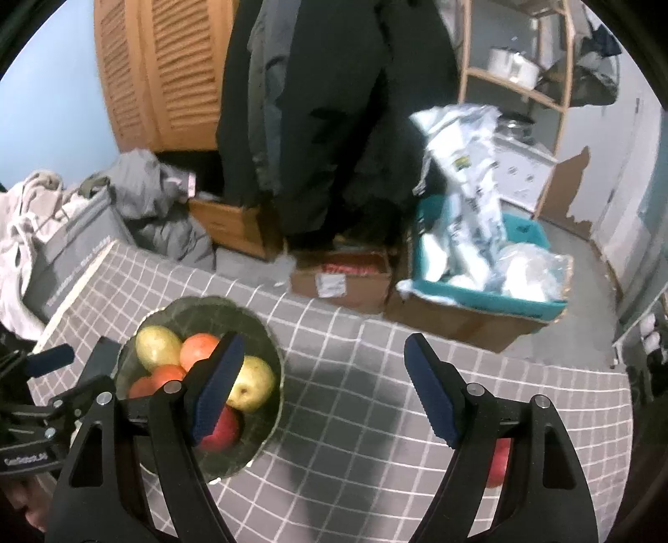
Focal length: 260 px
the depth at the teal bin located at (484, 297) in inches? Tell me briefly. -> 15.3 in.
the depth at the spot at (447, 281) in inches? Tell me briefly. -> 18.6 in.
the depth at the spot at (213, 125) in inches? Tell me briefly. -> 22.8 in.
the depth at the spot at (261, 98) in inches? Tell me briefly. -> 15.9 in.
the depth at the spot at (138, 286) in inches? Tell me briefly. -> 15.3 in.
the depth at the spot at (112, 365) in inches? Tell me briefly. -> 11.2 in.
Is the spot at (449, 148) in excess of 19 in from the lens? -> No.
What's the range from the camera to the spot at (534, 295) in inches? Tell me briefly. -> About 15.3 in from the camera.
